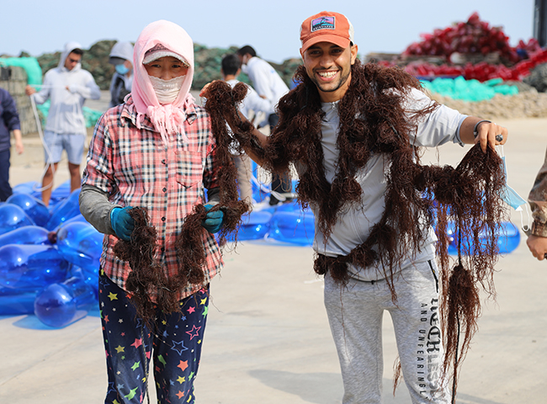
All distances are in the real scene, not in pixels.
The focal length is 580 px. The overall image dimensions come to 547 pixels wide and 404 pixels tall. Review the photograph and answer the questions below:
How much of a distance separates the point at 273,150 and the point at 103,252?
799 mm

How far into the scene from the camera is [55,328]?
4422mm

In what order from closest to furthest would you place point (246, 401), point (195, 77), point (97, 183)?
point (97, 183), point (246, 401), point (195, 77)

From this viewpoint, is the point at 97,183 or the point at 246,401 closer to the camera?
the point at 97,183

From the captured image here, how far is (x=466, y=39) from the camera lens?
1073 inches

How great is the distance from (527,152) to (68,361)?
1069 cm

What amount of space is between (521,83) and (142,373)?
2168cm

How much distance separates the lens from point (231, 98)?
241 cm

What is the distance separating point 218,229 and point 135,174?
38 centimetres

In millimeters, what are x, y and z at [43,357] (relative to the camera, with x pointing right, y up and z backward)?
(-1566, -1056, -3957)

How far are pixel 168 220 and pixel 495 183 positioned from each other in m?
1.26

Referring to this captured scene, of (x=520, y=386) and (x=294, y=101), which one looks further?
(x=520, y=386)

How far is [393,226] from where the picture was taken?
7.68ft

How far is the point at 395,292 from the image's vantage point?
91.7 inches

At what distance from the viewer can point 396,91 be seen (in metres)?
2.38

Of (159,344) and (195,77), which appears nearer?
(159,344)

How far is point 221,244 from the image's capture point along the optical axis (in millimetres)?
2414

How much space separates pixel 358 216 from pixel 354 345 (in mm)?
542

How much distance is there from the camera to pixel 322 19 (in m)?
2.31

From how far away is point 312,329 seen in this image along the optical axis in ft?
14.2

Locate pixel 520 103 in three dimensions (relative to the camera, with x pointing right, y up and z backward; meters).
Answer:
(7.84, 3.14, -18.47)

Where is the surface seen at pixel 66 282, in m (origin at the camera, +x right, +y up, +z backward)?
(-1.61, -0.62, -4.52)

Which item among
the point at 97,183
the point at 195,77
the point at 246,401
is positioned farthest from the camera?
the point at 195,77
